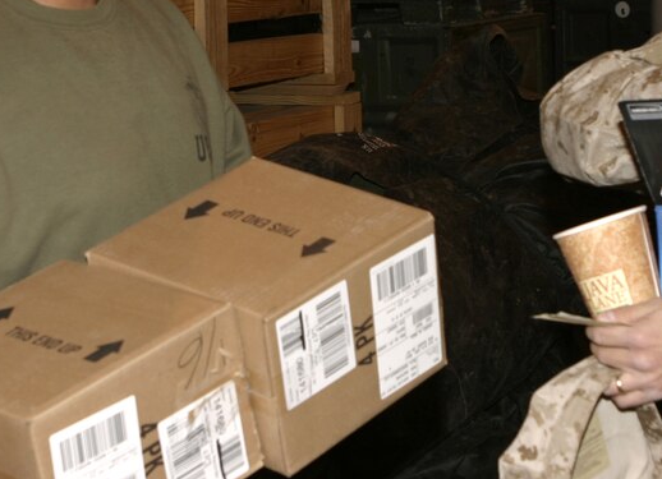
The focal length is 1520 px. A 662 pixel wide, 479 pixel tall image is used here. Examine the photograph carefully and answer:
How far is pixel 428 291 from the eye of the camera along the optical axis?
6.98 ft

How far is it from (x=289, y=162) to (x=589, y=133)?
4.70ft

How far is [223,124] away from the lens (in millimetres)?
2589

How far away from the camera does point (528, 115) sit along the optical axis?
434cm

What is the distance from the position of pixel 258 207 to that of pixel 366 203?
0.15 meters

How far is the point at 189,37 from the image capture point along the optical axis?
8.50ft

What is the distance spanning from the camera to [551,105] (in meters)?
2.50

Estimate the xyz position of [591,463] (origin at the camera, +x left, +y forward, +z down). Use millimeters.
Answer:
(-349, 2037, 300)

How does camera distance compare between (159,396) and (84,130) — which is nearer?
(159,396)

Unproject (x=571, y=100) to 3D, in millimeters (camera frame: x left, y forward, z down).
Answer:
(-394, 2458, -227)

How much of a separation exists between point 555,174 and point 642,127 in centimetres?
205

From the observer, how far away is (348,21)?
537cm

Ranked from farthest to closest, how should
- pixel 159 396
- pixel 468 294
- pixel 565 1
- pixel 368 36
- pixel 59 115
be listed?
pixel 565 1
pixel 368 36
pixel 468 294
pixel 59 115
pixel 159 396

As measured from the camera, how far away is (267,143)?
16.0ft

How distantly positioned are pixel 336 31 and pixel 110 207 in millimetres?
3091

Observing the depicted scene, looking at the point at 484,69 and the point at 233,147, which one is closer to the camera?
the point at 233,147

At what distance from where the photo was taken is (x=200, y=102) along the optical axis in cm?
251

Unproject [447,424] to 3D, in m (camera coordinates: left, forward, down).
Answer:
(-0.28, 3.64, 0.44)

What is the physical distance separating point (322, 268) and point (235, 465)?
27cm

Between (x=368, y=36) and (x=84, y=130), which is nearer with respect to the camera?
(x=84, y=130)

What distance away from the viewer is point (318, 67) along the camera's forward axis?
5.27 m

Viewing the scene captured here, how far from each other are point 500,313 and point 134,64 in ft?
5.17

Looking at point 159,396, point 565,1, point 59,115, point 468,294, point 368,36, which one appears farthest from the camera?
point 565,1
